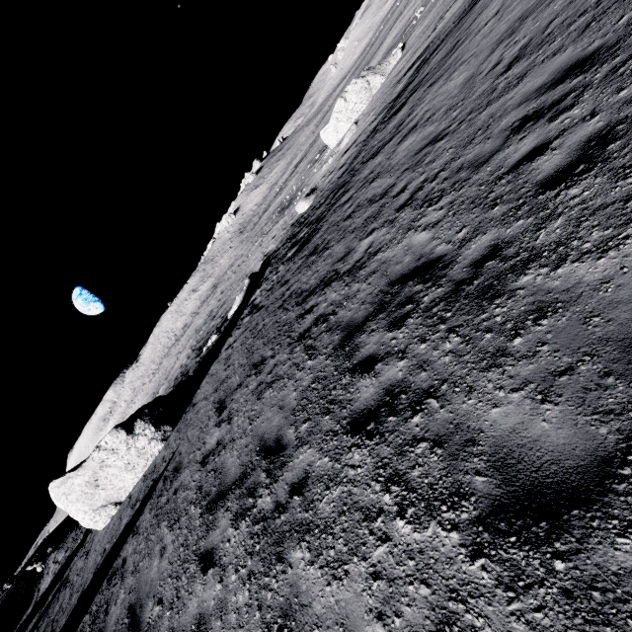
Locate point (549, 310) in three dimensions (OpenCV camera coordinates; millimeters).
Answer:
(2289, -53, 3098)

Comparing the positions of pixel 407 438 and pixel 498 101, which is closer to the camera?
pixel 407 438

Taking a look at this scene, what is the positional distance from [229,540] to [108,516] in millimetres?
11730

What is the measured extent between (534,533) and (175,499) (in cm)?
860

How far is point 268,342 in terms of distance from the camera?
10320 millimetres

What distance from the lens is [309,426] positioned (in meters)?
5.23

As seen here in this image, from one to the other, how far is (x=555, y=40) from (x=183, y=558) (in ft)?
41.2

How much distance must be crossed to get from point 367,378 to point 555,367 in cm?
247

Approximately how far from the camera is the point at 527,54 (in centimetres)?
720

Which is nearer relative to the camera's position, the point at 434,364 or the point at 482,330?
the point at 482,330

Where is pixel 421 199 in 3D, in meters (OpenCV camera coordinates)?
(2.42, -2.67, 7.28)

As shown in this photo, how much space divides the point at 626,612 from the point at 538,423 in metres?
1.14

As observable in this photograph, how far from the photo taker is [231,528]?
5191 mm

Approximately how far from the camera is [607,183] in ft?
11.3

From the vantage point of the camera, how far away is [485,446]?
9.07ft

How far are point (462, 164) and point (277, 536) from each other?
748 centimetres

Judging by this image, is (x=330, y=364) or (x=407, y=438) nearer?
(x=407, y=438)

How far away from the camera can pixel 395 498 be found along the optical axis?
3.15 metres

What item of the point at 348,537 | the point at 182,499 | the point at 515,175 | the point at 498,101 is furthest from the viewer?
the point at 182,499

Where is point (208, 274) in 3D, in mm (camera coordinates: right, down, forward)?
(-26277, -10293, 77500)

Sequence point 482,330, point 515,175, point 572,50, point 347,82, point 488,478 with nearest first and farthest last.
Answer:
point 488,478 → point 482,330 → point 515,175 → point 572,50 → point 347,82

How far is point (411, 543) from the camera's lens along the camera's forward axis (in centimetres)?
276

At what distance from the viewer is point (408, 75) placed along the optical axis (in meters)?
19.0
